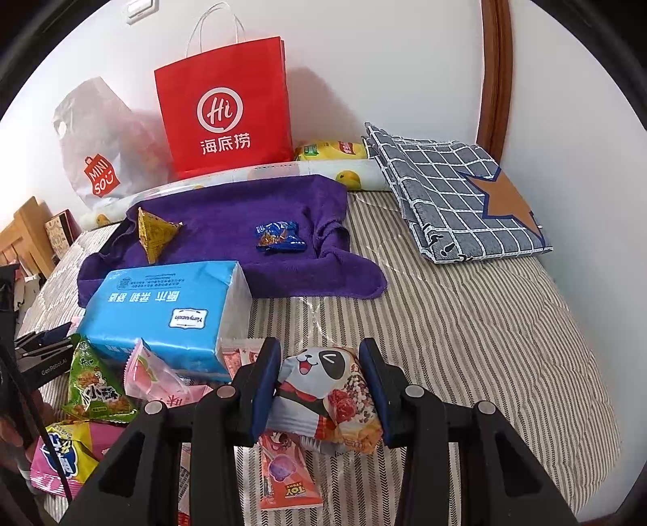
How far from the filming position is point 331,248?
22.3cm

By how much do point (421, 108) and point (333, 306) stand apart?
1.649 feet

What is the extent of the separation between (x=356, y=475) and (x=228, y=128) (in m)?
0.48

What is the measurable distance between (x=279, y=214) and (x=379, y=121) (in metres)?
0.34

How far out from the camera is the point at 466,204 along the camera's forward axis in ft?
1.02

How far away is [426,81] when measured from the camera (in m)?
0.38

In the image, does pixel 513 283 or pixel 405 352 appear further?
pixel 513 283

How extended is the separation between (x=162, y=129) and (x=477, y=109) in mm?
737

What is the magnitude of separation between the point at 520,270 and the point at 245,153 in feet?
1.54

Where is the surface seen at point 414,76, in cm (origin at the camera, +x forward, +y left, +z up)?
(37.1, -20.5, 44.1)

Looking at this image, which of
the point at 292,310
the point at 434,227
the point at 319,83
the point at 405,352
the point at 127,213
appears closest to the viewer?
the point at 405,352

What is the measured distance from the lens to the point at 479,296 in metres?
0.23

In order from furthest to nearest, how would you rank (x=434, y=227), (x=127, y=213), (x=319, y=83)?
(x=319, y=83), (x=127, y=213), (x=434, y=227)

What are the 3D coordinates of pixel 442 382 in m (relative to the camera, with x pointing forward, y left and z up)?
(0.171, -0.098, -0.081)

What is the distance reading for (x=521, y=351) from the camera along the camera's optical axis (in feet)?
0.59

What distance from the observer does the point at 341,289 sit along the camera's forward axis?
0.23m

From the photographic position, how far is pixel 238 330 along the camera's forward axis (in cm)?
18.0

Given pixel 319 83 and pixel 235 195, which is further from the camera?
pixel 319 83

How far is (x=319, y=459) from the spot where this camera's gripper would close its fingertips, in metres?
0.08

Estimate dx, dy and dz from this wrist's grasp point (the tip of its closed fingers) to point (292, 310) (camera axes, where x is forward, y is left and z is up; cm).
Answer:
(9.8, 2.6, 1.0)

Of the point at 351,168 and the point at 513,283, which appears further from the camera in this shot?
the point at 351,168

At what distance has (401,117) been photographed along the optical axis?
1.457 feet

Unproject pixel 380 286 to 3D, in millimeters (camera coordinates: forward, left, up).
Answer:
(234, -58, -5)

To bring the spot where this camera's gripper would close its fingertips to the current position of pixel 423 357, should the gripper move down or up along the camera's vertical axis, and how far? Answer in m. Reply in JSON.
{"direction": "down", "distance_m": 0.027}

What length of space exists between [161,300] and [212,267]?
48 millimetres

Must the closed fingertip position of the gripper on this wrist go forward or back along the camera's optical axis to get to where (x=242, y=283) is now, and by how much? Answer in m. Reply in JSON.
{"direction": "forward", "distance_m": 0.070}

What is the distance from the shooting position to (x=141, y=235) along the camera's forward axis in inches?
10.09
